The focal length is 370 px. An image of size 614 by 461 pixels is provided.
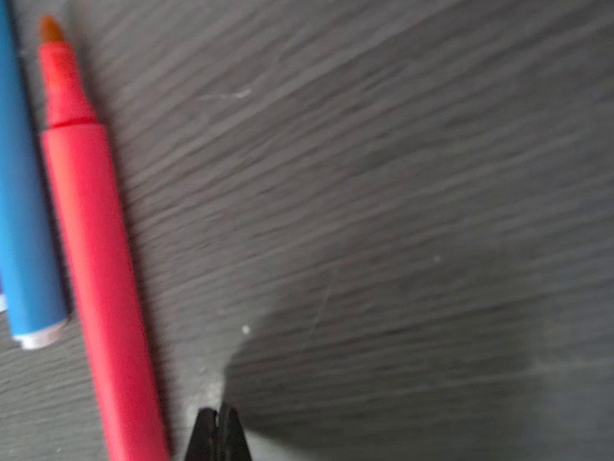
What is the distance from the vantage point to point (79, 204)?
0.275 feet

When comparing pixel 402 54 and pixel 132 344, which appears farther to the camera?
pixel 132 344

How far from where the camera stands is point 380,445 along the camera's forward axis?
94mm

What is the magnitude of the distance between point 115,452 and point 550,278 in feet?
0.356

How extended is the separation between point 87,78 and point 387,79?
0.245 feet

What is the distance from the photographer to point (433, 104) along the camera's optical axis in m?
0.076

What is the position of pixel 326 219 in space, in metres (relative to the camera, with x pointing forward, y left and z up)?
(0.084, -0.003, 0.002)

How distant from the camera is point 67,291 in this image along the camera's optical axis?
0.344 feet

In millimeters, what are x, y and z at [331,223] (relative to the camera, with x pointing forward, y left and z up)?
(84, -4, 2)

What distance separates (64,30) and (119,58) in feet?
0.065

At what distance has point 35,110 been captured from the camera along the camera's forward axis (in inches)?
3.68

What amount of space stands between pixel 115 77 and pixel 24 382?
0.108m

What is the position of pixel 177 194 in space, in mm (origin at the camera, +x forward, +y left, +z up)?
(90, 33, 9)

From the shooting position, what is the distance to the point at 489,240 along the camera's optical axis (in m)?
0.080

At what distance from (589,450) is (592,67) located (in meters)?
0.064

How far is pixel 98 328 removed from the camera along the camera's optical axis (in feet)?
0.296

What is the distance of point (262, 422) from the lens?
0.326 feet

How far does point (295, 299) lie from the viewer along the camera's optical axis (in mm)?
90

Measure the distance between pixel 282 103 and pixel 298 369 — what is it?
0.059m
